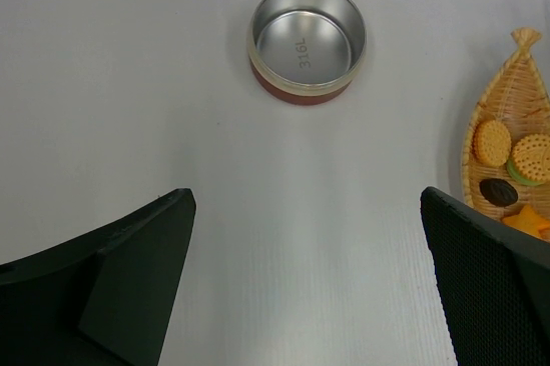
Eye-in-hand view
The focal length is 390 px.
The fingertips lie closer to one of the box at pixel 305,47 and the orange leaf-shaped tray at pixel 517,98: the box.
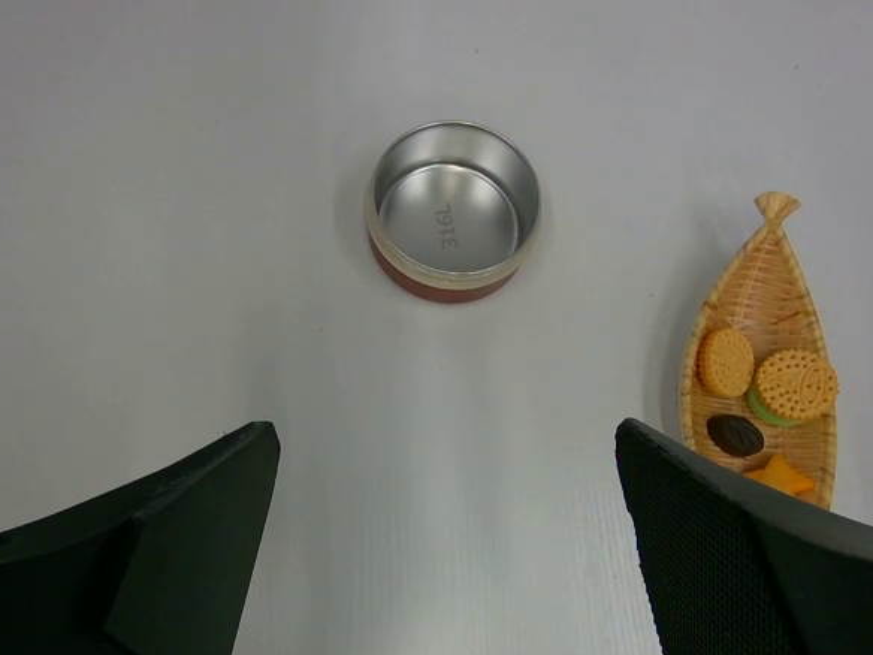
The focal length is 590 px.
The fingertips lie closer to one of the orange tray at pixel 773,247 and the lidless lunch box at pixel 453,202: the lidless lunch box.
